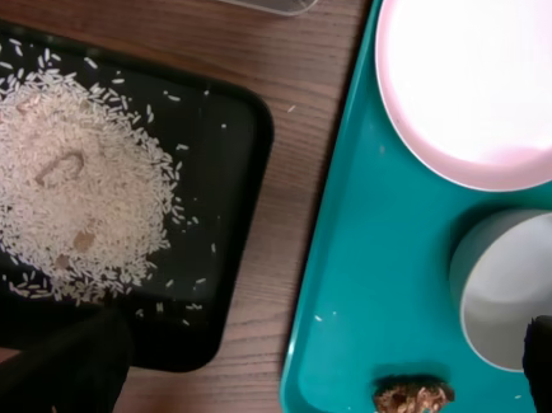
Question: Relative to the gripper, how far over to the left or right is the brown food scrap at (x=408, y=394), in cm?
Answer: 6.2 cm to the right.

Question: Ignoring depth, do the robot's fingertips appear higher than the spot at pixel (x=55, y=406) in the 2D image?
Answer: Yes.

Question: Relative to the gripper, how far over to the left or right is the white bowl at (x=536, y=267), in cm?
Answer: 16.4 cm to the right.

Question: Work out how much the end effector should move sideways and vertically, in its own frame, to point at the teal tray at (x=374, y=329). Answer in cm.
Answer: 3.5 cm to the right and 17.1 cm down.

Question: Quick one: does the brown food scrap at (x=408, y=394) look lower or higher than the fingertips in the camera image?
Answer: Lower.

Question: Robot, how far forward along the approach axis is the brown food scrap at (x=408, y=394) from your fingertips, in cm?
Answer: 14.7 cm.

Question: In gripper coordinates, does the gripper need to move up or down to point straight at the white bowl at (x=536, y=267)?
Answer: Down.

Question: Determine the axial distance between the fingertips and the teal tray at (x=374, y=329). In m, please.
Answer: 0.169 m.

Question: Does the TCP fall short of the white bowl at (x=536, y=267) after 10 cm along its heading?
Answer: Yes.

